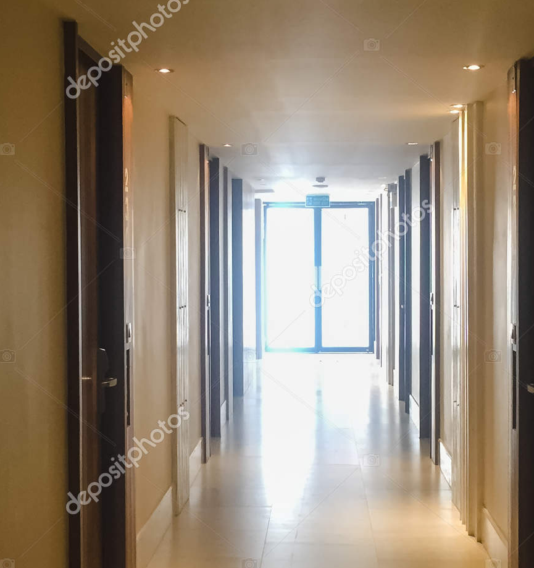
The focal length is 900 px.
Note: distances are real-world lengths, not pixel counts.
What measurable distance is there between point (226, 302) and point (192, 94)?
4.77m

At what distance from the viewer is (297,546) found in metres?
5.47

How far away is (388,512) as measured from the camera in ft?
20.5

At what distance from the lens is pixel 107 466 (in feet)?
15.0

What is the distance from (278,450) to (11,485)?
5508 mm

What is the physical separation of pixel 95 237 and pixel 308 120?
104 inches

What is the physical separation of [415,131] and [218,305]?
2.91m

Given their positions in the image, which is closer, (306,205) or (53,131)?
(53,131)

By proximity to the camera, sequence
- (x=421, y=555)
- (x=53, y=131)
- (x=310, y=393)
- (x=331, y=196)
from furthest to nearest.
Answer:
(x=331, y=196) > (x=310, y=393) > (x=421, y=555) > (x=53, y=131)

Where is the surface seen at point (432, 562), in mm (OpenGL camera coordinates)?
(974, -1640, -5154)

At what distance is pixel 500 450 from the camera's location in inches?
203

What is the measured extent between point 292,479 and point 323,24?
4.30 m

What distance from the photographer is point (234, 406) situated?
11.2 metres

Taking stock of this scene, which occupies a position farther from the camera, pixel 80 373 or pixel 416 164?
pixel 416 164

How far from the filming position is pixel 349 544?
5.50 metres

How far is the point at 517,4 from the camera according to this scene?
3.56m

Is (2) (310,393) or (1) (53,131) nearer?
(1) (53,131)

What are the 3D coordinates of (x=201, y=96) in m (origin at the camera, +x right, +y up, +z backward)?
(-0.40, 1.17, -5.71)

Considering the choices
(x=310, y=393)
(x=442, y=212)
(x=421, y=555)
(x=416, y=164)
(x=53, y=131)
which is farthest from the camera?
(x=310, y=393)

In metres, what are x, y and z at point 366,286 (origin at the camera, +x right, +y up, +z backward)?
(2.01, -0.05, -18.05)

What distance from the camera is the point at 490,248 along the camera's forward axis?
18.6 ft

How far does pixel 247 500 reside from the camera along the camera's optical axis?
6.66 metres

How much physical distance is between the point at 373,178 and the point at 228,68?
7163 mm
